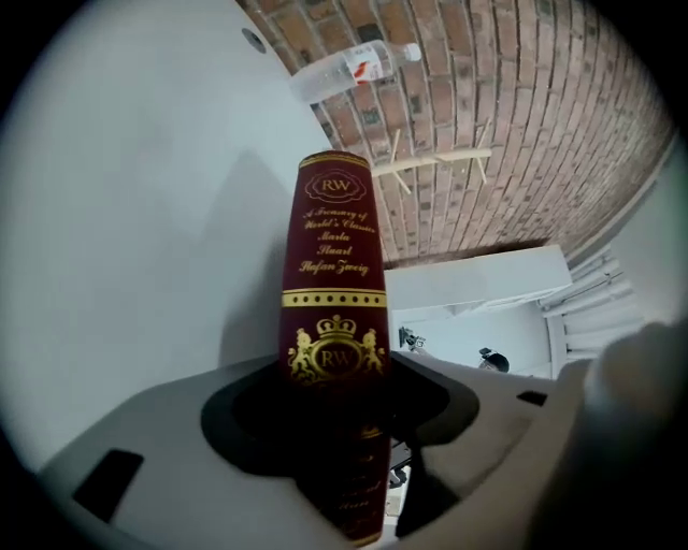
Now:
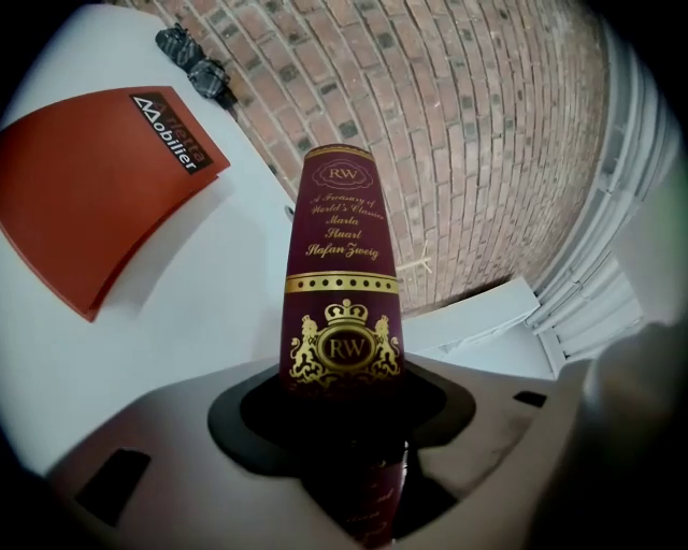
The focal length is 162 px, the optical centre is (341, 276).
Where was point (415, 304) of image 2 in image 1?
[435, 248]
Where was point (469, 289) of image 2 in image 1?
[500, 243]
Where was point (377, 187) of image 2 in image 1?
moved
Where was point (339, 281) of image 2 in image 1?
moved
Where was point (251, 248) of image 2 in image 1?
out of view
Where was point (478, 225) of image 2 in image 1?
[542, 147]
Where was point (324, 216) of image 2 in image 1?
moved
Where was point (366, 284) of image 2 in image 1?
moved
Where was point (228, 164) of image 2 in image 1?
out of view
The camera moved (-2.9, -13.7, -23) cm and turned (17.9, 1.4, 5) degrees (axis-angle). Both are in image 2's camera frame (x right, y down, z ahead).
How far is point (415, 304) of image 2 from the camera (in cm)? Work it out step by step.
In image 1: (435, 248)
Lens distortion: too large to triangulate
Depth by eye ~ 107.6 cm
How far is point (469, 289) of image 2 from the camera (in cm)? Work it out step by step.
In image 1: (500, 243)
Lens distortion: too large to triangulate
Depth by eye ~ 100.0 cm
